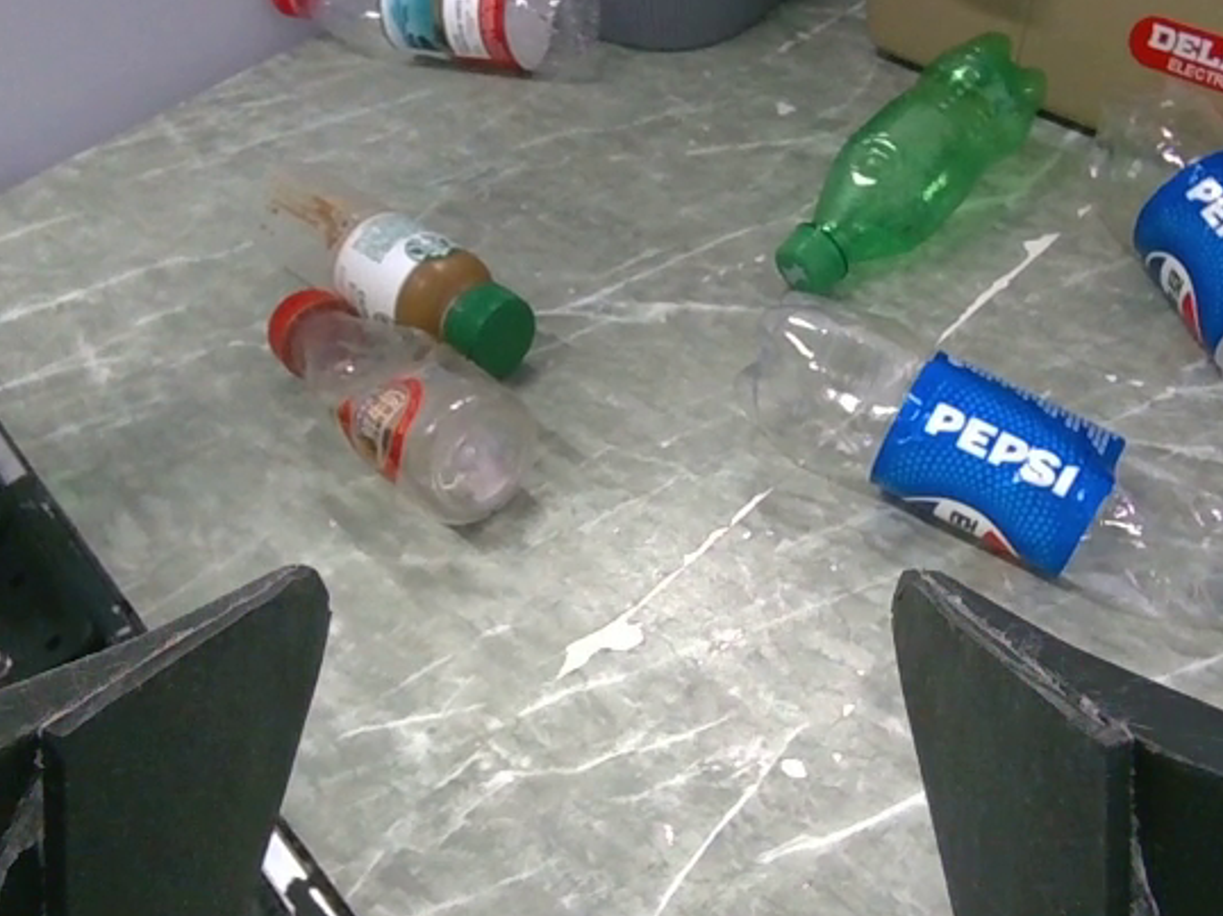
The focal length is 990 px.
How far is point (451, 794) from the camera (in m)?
0.336
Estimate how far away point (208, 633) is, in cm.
11.3
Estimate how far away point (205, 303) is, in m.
0.515
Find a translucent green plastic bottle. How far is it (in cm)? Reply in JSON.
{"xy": [921, 153], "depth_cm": 45.2}
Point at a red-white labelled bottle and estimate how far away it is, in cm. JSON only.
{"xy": [433, 421], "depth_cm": 36.2}
